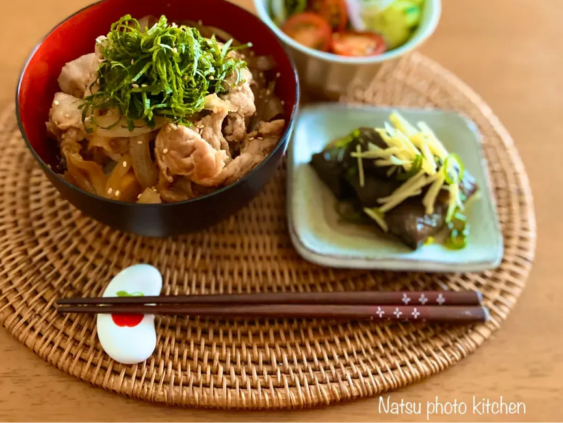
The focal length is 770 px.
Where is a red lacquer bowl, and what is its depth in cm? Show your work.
Location: (84, 41)
Edge pixels: (24, 67), (285, 147)
Apparent size = √((285 - 24)² + (147 - 67)²) = 273 px
Physical size ≈ 13.9 cm
Distance = focal length × physical size / apparent size = 770 × 13.9 / 273 = 39.2 cm
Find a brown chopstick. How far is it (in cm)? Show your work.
Location: (300, 313)
Edge pixels: (60, 310), (485, 313)
Apparent size = √((485 - 60)² + (313 - 310)²) = 425 px
Physical size ≈ 22.1 cm
Distance = focal length × physical size / apparent size = 770 × 22.1 / 425 = 40.0 cm
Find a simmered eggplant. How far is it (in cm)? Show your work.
Location: (398, 181)
Edge pixels: (316, 153), (461, 208)
Apparent size = √((461 - 316)² + (208 - 153)²) = 155 px
Physical size ≈ 8.8 cm
Distance = focal length × physical size / apparent size = 770 × 8.8 / 155 = 43.7 cm
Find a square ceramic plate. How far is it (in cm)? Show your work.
Location: (367, 239)
Edge pixels: (289, 173), (498, 228)
Apparent size = √((498 - 289)² + (228 - 173)²) = 216 px
Physical size ≈ 12.2 cm
Distance = focal length × physical size / apparent size = 770 × 12.2 / 216 = 43.5 cm
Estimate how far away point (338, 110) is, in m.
0.484
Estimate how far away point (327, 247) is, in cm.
41.9
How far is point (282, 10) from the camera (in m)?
0.505
